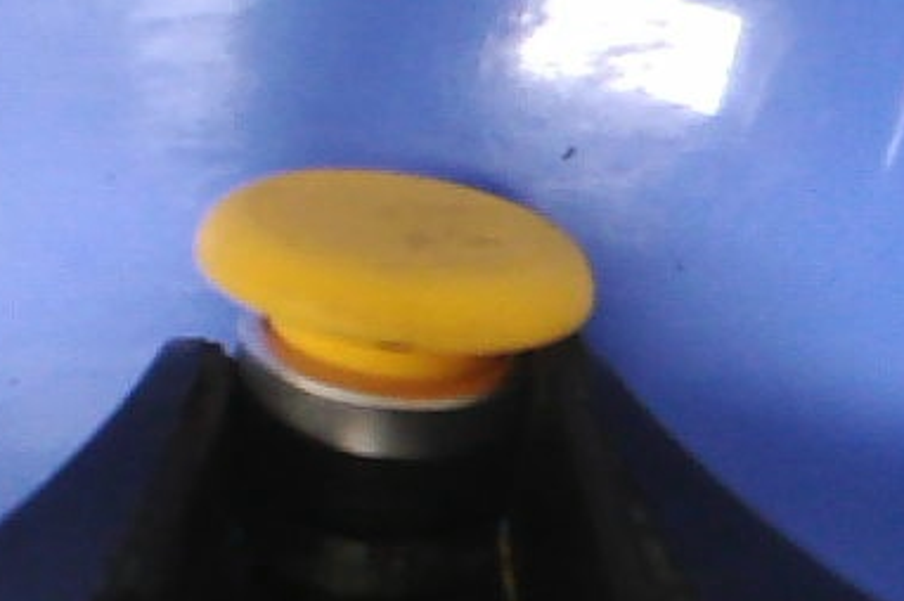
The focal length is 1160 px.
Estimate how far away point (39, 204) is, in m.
0.141
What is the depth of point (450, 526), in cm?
11.4
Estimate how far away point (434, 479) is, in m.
0.110
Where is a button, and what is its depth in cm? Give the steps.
Pixel: (394, 289)
Edges: (198, 246), (584, 316)
Span in pixels = sqrt((584 - 198)**2 + (316 - 246)**2) = 392 px
Physical span ~ 4.0 cm
Distance from the camera = focal length * physical span / span in pixels = 1160 * 4.0 / 392 = 11.8 cm
